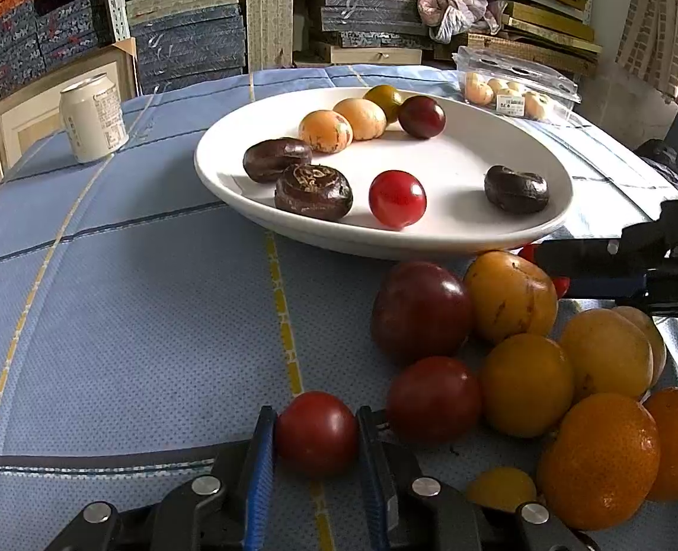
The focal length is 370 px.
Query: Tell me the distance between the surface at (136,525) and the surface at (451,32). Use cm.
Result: 141.8 centimetres
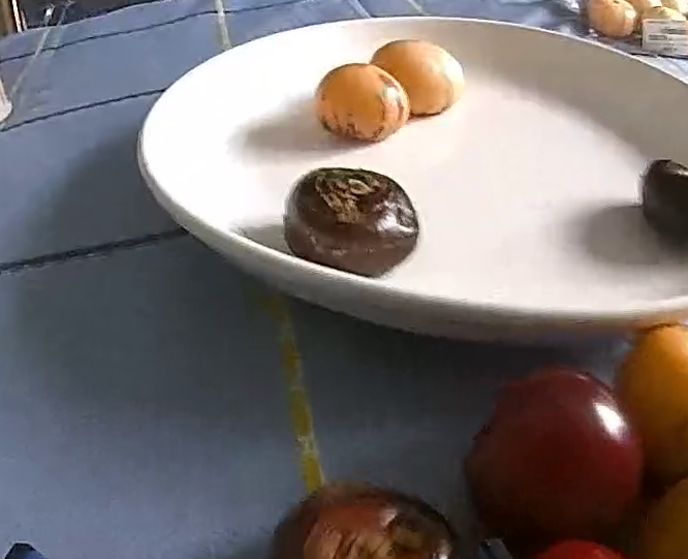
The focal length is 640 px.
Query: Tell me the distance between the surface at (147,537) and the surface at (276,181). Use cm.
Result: 15.2 centimetres
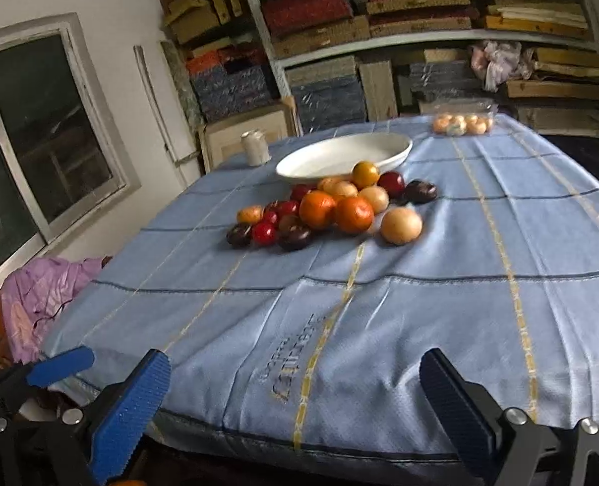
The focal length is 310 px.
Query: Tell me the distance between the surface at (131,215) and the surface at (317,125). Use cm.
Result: 112.9 centimetres
